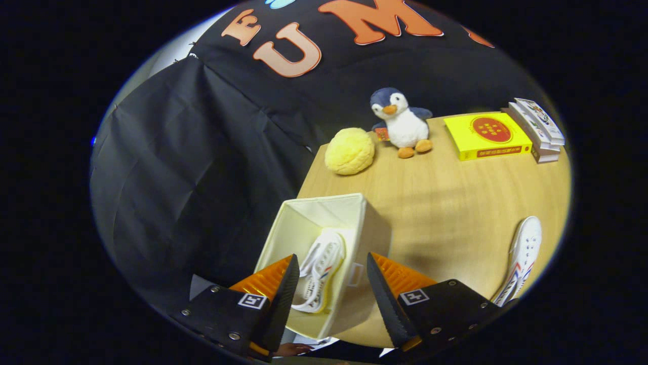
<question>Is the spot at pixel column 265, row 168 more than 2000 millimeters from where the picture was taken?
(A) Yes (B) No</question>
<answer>B</answer>
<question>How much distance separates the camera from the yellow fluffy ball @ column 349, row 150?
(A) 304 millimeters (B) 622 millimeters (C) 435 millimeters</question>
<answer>C</answer>
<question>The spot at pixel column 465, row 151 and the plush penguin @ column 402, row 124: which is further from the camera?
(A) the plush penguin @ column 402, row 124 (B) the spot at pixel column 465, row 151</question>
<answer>A</answer>
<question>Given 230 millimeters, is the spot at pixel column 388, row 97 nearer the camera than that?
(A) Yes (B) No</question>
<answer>B</answer>
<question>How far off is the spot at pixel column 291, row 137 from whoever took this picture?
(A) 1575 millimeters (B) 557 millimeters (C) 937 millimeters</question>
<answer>C</answer>
